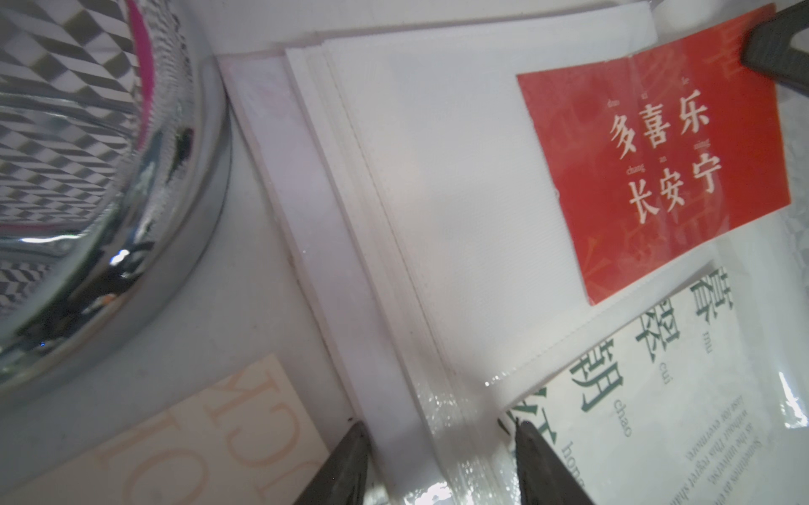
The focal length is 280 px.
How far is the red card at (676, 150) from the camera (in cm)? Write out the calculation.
Physical size ~ 10.4 cm
Opposite edges: (648, 50), (702, 242)
Apparent size = sqrt((702 - 648)**2 + (242 - 50)**2) = 199 px
Depth = focal length * physical size / apparent size = 280 * 10.4 / 199 = 14.6 cm
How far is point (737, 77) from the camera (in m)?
0.17
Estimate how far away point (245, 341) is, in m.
0.09
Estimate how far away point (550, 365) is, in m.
0.12
